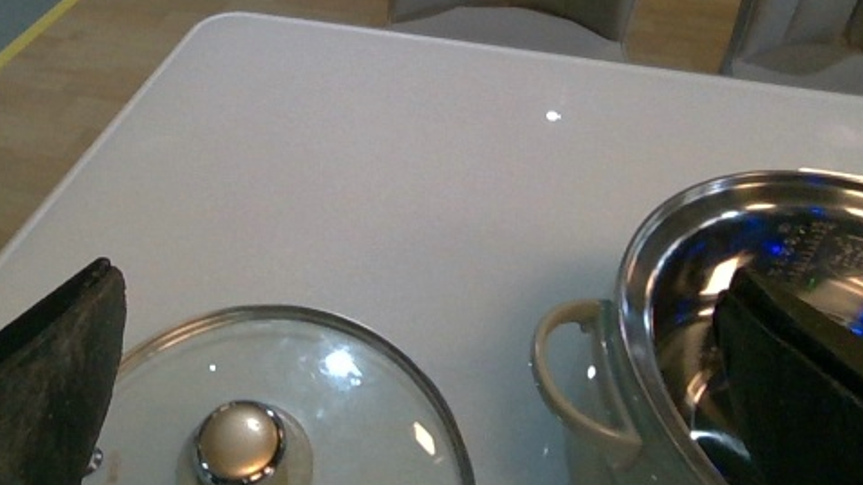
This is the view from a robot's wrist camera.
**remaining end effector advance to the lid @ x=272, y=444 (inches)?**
5.8 inches

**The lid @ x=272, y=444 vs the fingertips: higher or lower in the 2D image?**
Lower

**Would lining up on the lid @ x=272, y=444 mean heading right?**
No

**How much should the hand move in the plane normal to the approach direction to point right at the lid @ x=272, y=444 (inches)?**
1.8 inches to the left and 9.1 inches down

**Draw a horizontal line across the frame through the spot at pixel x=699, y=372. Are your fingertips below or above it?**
Above

